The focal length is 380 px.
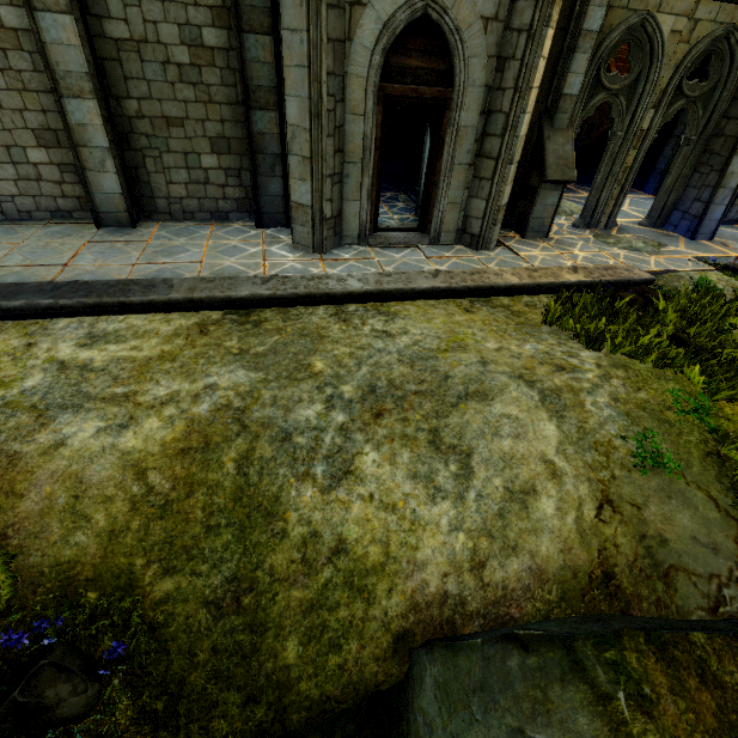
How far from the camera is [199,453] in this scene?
4.06m

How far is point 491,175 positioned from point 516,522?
683 centimetres

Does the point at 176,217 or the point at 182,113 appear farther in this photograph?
the point at 176,217

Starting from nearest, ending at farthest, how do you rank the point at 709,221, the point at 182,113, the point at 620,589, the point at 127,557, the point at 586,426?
the point at 620,589 < the point at 127,557 < the point at 586,426 < the point at 182,113 < the point at 709,221

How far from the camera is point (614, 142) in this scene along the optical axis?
915 cm

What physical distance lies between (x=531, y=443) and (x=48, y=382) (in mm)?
5530

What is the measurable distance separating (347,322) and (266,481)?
280 centimetres

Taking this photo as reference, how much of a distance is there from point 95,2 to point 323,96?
14.9 feet

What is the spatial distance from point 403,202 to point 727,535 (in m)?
10.4

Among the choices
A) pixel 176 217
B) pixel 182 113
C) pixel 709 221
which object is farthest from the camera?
pixel 709 221

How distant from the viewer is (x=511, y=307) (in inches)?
263

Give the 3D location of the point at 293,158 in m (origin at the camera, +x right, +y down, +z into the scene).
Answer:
(-1.33, -3.73, 6.79)

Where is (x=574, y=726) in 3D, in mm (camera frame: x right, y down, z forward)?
(1154, 2003, 2132)

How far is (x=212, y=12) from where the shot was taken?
7096 millimetres

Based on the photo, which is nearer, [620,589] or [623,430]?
[620,589]

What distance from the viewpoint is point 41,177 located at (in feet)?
25.8

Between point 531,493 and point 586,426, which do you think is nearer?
point 531,493

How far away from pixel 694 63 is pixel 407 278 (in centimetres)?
851

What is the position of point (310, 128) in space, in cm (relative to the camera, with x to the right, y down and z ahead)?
(-97, -400, 638)

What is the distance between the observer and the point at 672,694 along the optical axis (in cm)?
213

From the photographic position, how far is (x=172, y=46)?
7.23 metres

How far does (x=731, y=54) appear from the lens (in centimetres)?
843

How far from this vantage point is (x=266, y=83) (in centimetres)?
739
